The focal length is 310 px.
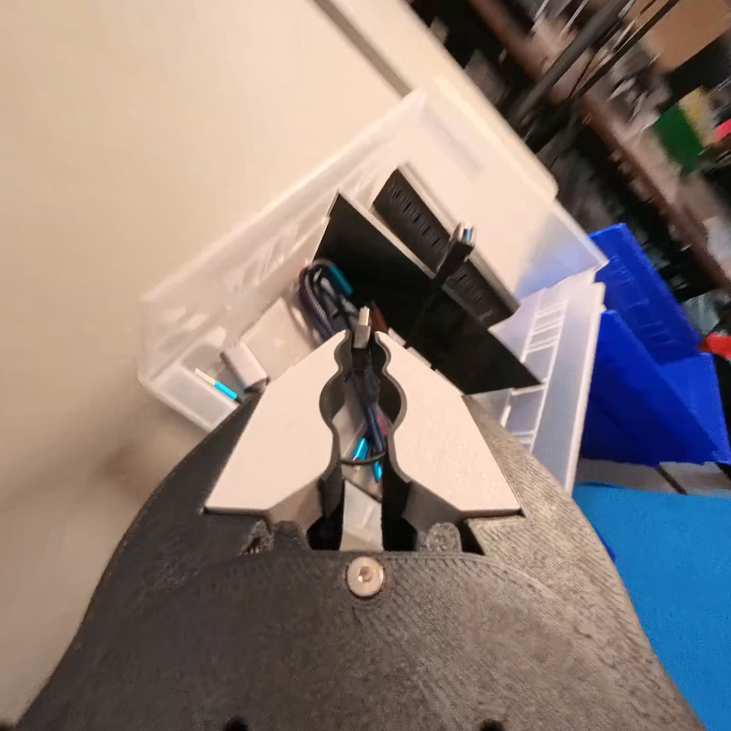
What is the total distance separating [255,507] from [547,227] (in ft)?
1.051

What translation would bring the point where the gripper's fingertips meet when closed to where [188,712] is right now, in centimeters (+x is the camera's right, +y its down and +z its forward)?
(-2.0, 5.6, -11.6)

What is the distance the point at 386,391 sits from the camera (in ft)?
0.359

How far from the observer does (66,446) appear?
0.159m

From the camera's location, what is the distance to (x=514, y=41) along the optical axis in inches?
44.90

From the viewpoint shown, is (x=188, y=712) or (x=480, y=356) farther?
(x=480, y=356)

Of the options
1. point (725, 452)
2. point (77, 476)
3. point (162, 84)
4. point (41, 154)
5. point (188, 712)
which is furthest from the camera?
point (725, 452)

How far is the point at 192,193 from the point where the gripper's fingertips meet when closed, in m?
0.187

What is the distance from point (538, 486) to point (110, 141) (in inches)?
12.45

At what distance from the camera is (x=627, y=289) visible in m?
0.486

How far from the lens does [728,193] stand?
2.529m

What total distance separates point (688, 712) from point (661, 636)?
15.41 inches

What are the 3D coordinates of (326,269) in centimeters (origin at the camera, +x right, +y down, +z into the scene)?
(-2.9, -7.2, 23.2)

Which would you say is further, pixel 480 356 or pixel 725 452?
pixel 725 452

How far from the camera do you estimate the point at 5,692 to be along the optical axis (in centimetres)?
13.0

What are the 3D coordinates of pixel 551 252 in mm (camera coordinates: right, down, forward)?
(175, -106, 288)

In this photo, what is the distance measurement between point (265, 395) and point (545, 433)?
0.186m

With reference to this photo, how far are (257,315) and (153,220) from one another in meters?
0.094

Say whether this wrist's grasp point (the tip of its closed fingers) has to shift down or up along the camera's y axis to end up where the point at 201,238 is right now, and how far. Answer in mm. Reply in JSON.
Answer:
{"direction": "up", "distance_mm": 78}

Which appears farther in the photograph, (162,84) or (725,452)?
(725,452)

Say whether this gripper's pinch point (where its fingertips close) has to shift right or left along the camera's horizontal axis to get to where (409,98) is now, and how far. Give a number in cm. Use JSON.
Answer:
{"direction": "right", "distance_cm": 3.2}

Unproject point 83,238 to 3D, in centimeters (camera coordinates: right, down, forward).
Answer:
(-17.3, -7.8, 18.8)

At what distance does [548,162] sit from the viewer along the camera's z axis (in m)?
2.543

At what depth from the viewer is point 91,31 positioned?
22.8cm

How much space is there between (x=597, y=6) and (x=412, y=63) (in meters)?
1.686

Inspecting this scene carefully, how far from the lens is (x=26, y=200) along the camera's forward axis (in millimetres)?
180

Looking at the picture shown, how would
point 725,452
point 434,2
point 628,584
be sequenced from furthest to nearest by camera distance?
point 434,2 > point 725,452 > point 628,584
